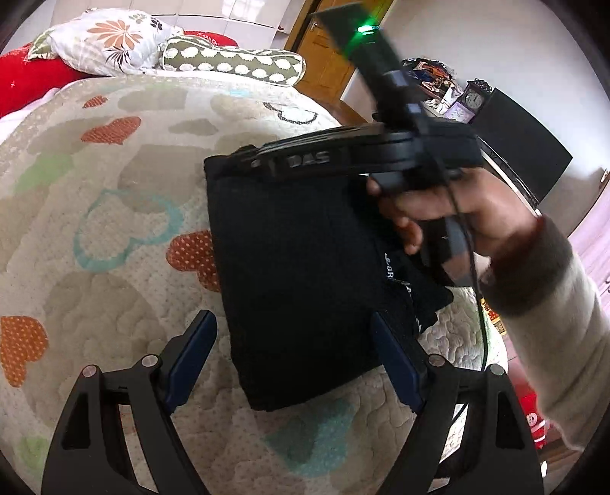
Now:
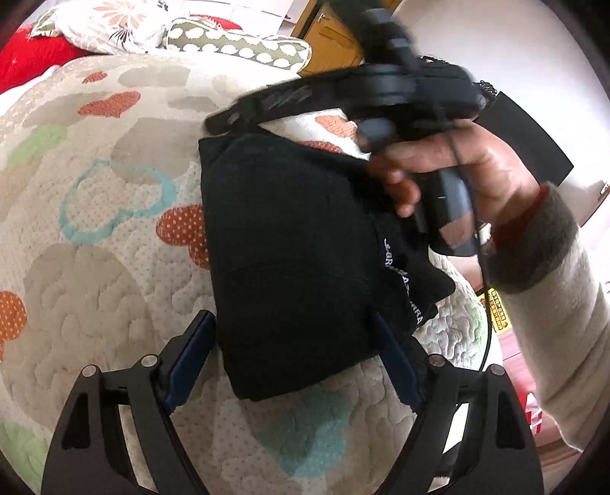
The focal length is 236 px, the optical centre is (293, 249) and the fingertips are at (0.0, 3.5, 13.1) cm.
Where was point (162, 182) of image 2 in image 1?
[168, 210]
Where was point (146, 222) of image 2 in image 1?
[157, 250]
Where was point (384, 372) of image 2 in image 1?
[385, 378]
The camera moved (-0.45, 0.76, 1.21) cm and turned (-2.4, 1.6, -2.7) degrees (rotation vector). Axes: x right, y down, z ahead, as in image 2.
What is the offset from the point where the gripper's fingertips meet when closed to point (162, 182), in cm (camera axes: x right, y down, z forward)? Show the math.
In image 1: (168, 210)
Lens distortion: too large to triangulate
Estimated depth ≈ 15.8 cm
Right of the camera ≈ -10.2 cm
Down from the camera ≈ -5.2 cm
From the fingertips = (right, down, depth) - fingertips = (-10.2, -5.2, 15.8) - (0.0, 3.5, 13.1) = (-10.2, -8.7, 2.7) cm
Between the fingers? no
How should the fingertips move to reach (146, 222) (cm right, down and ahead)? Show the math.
In image 1: (157, 250)
Lens distortion: too large to triangulate
Estimated depth ≈ 13.5 cm
Right of the camera ≈ -9.8 cm
Down from the camera ≈ -1.8 cm
From the fingertips = (right, down, depth) - fingertips = (-9.8, -1.8, 13.5) - (0.0, 3.5, 13.1) = (-9.8, -5.3, 0.4) cm
Between the fingers? no
